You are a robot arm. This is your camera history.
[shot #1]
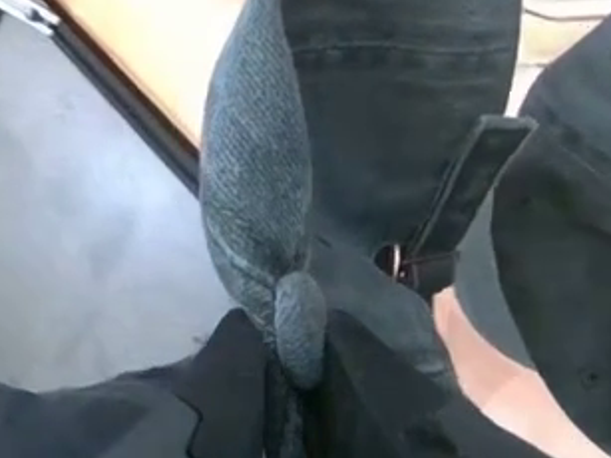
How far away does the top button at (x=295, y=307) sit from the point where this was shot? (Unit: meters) About 0.09 metres.
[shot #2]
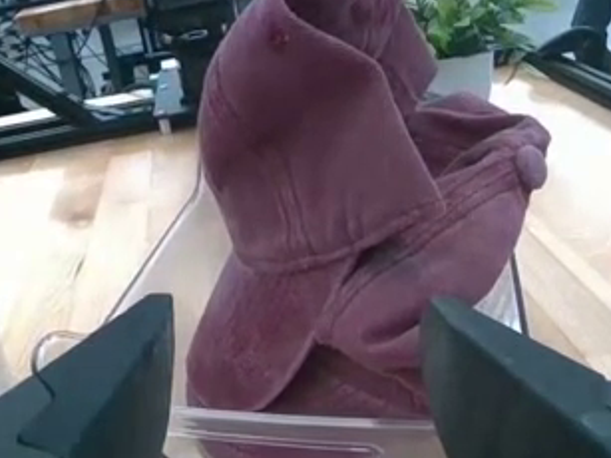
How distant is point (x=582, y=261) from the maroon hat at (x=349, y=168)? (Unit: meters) I get 0.26 metres.
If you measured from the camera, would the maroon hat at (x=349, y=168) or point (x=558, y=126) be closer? The maroon hat at (x=349, y=168), it seems.
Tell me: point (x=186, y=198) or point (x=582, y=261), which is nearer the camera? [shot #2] That would be point (x=582, y=261).
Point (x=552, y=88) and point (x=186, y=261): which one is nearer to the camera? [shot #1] Should be point (x=552, y=88).
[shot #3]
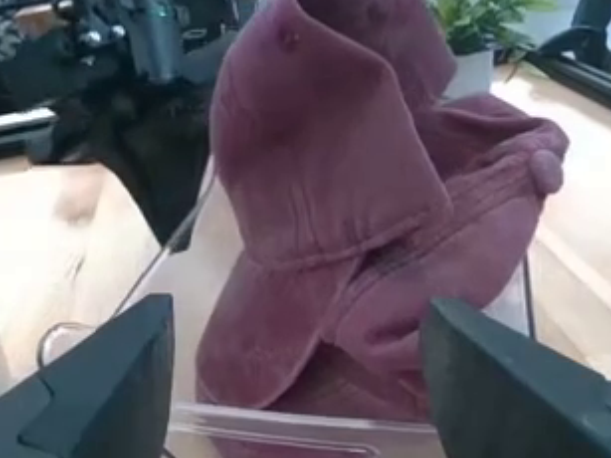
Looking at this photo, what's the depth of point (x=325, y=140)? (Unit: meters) Looks like 0.22 metres.
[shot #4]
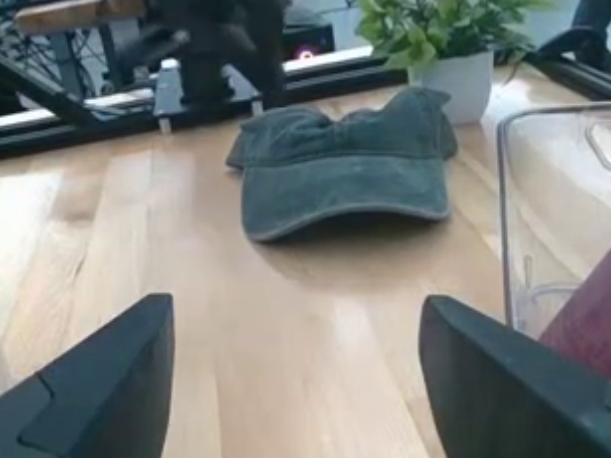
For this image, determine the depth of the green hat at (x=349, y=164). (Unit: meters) 0.49 metres or so.
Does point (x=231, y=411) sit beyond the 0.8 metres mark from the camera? no
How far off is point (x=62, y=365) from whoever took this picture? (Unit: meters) Its depth is about 0.08 metres.
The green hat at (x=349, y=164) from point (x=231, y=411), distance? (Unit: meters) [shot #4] Around 0.22 metres.
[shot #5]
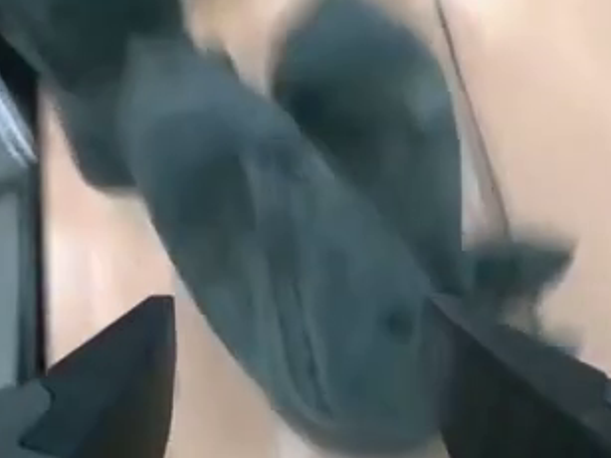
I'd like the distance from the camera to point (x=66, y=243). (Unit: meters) 0.53 metres or so.
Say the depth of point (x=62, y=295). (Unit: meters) Maybe 0.51 metres.
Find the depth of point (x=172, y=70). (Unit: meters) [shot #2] Looks like 0.78 metres.
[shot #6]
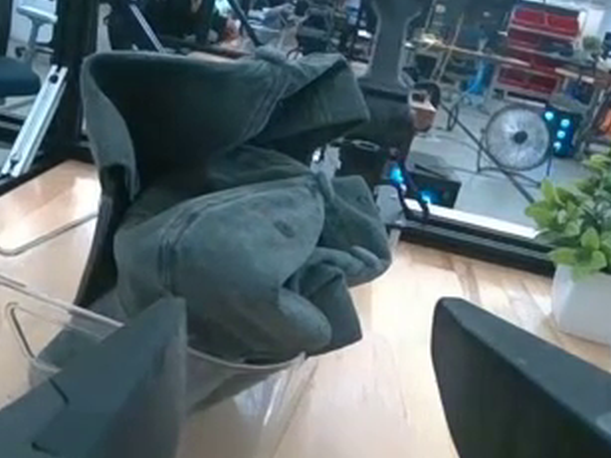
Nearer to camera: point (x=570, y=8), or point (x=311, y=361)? That's point (x=311, y=361).
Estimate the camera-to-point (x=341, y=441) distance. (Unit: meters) It's 0.40 metres away.
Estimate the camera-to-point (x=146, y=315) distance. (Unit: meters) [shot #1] I'd say 1.69 metres.
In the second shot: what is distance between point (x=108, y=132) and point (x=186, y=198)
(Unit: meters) Just about 0.25 metres.
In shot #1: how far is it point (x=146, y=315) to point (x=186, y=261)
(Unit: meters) approx 0.21 metres
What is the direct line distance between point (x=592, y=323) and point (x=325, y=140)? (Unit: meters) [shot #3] I get 0.23 metres.
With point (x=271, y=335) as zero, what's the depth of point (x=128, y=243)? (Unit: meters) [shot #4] Point (x=128, y=243) is farther by 0.13 metres.
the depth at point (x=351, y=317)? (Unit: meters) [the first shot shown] Roughly 0.10 metres.
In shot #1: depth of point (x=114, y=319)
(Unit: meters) 1.74 metres from the camera.
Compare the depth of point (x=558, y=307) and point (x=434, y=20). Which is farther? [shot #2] Point (x=434, y=20) is further.
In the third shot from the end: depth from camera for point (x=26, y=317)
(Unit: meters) Around 0.44 metres.
